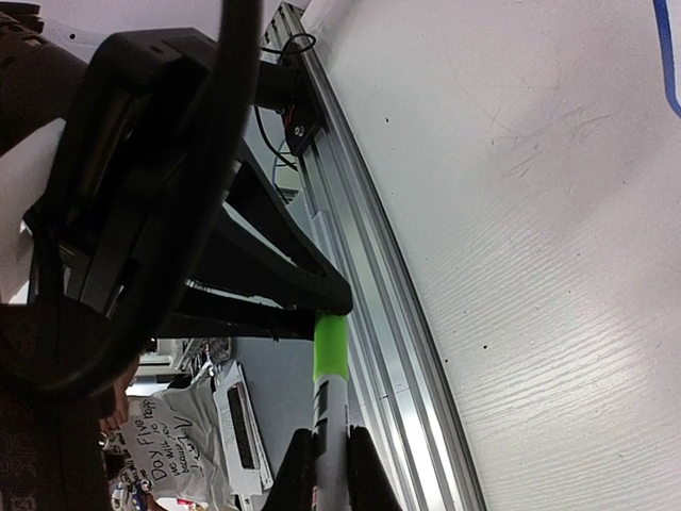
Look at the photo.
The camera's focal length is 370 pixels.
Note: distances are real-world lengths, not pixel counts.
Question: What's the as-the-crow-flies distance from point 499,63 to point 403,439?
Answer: Around 12.2 in.

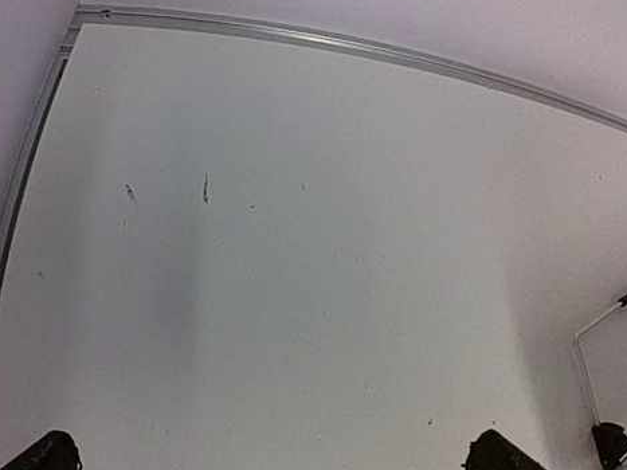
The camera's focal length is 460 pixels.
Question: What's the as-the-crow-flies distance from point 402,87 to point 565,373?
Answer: Around 13.5 in.

